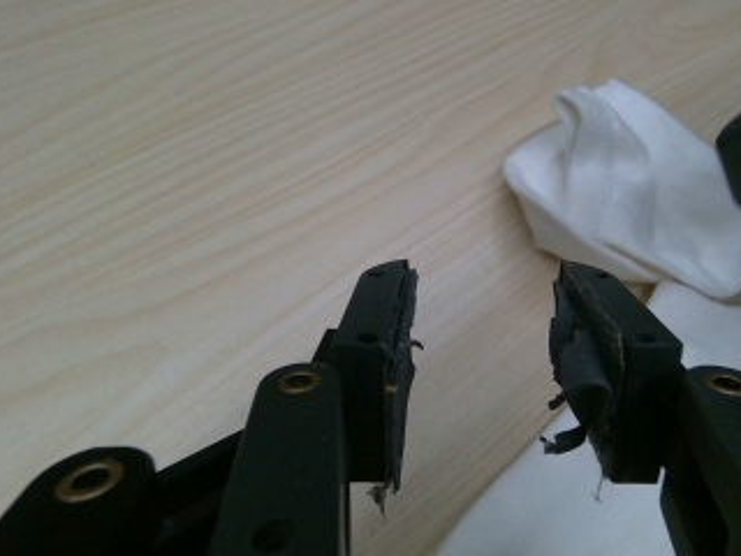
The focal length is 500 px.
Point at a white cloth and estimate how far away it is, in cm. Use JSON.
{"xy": [614, 177], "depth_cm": 18.3}
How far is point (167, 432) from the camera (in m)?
0.14
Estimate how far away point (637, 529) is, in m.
0.13
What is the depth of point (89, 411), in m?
0.14
